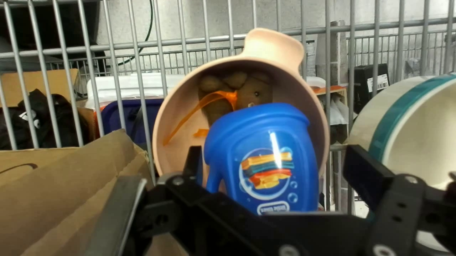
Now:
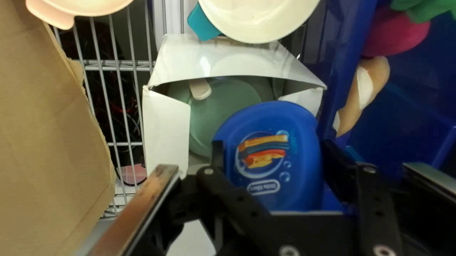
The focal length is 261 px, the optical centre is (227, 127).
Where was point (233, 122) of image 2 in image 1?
moved
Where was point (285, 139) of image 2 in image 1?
moved
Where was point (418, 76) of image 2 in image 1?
out of view
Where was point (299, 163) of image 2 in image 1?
moved
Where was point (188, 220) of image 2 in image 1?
on the gripper
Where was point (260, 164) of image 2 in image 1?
moved
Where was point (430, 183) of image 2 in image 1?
on the gripper
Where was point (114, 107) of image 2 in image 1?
out of view
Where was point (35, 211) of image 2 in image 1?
out of view
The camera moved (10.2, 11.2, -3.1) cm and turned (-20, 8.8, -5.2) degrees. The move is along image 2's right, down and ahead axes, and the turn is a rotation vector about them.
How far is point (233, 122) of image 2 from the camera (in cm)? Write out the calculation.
Same point in image 1: it moved, so can't triangulate
Estimated depth ≈ 16.2 cm
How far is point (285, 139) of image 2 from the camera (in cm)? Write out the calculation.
Same point in image 1: it moved, so can't triangulate
Estimated depth ≈ 15.2 cm
